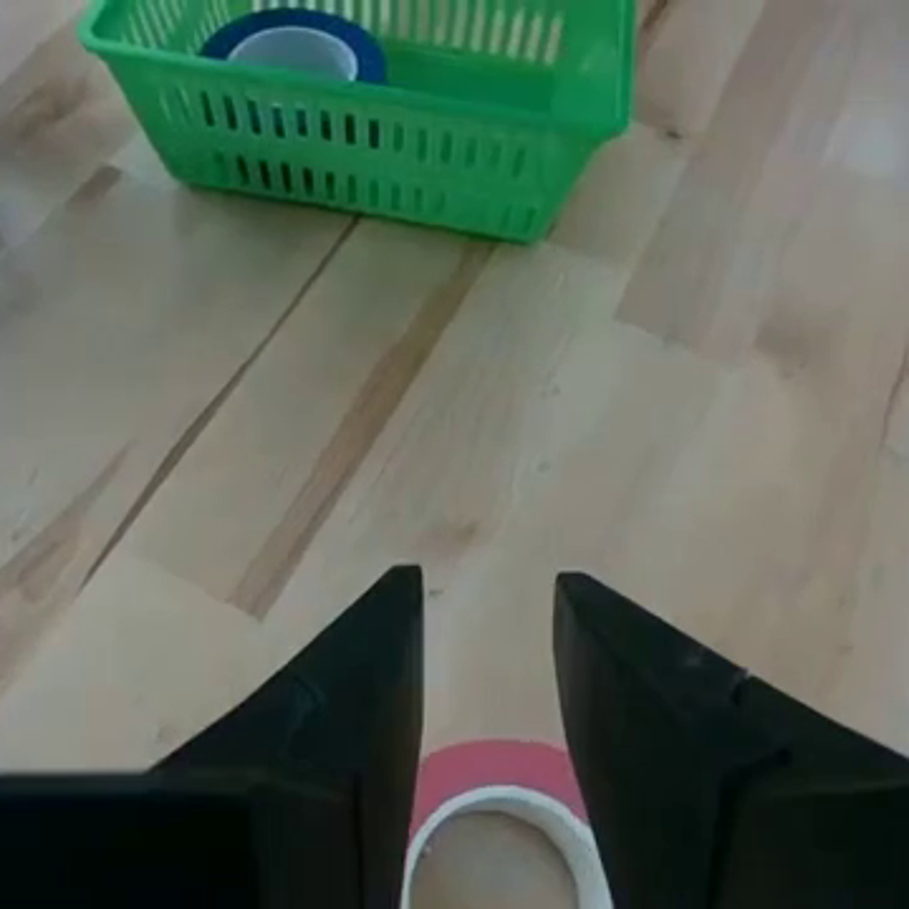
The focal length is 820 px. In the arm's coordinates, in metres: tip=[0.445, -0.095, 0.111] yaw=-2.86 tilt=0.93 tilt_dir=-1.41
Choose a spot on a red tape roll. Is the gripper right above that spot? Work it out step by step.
Red tape roll: at (486, 768)
Going straight down, the gripper lands at: (399, 766)
Offset right in the picture ~ 0.015 m
Offset up in the picture ~ -0.005 m
Picture right, in the arm's axes = (cos(yaw), sin(yaw)) = (cos(-2.86), sin(-2.86)) = (-0.961, -0.278)
Picture up, in the arm's axes = (-sin(yaw), cos(yaw)) = (0.278, -0.961)
Move = offset right * picture right + offset up * picture up = 0.015 * (-0.961, -0.278) + (-0.005) * (0.278, -0.961) = (-0.016, 0.001) m
Goal = tip + move = (0.445, -0.095) + (-0.016, 0.001) = (0.429, -0.094) m
Length of the move = sqrt((-0.016)**2 + 0.001**2) = 0.016 m
Lined up (within 0.02 m)? 0.016 < 0.02, so yes
